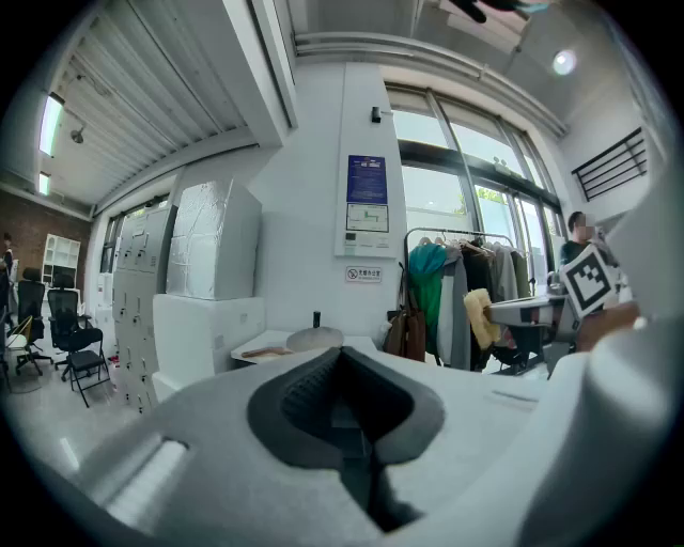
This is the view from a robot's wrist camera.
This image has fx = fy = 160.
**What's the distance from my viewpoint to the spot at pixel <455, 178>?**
1573 mm from the camera.

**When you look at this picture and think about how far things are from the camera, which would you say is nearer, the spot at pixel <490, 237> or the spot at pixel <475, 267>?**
The spot at pixel <475, 267>.

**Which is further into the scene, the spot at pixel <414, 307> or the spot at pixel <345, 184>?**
That would be the spot at pixel <345, 184>.

